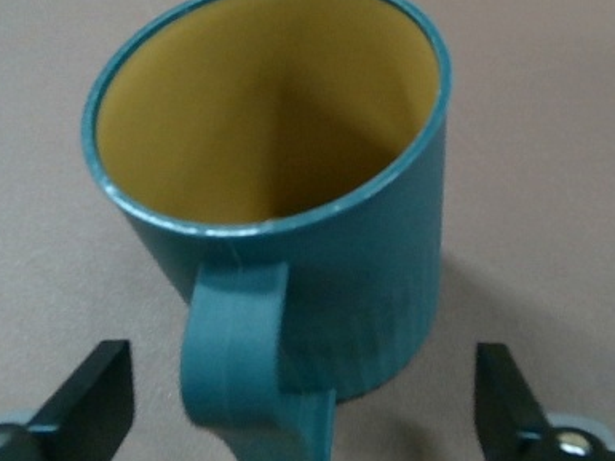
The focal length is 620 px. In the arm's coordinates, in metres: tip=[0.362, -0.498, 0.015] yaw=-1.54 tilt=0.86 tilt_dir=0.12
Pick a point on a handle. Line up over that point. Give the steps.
Handle: pixel (278, 434)
Where the gripper would land: (303, 380)
Offset right in the image: about 0.001 m
Offset up in the image: about -0.026 m
Image right, in the arm's axes = (cos(yaw), sin(yaw)) = (cos(-1.54), sin(-1.54)) = (0.031, -1.000)
Image up, in the arm's axes = (-sin(yaw), cos(yaw)) = (1.000, 0.031)
Move = offset right * image right + offset up * image up = 0.001 * (0.031, -1.000) + (-0.026) * (1.000, 0.031) = (-0.026, -0.002) m
New position = tip + move = (0.362, -0.498) + (-0.026, -0.002) = (0.336, -0.500) m
Length of the move = sqrt((-0.026)^2 + (-0.002)^2) = 0.026 m
Lined up already (within 0.02 m)? 0.026 >= 0.02, so no
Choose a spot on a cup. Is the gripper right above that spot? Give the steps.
Cup: pixel (264, 125)
Where the gripper would land: (303, 380)
Offset right in the image: about -0.009 m
Offset up in the image: about 0.064 m
Image right, in the arm's axes = (cos(yaw), sin(yaw)) = (cos(-1.54), sin(-1.54)) = (0.031, -1.000)
Image up, in the arm's axes = (-sin(yaw), cos(yaw)) = (1.000, 0.031)
Move = offset right * image right + offset up * image up = -0.009 * (0.031, -1.000) + 0.064 * (1.000, 0.031) = (0.064, 0.011) m
New position = tip + move = (0.362, -0.498) + (0.064, 0.011) = (0.426, -0.487) m
Length of the move = sqrt(0.064^2 + 0.011^2) = 0.065 m
Lined up (within 0.02 m)? 0.065 >= 0.02, so no
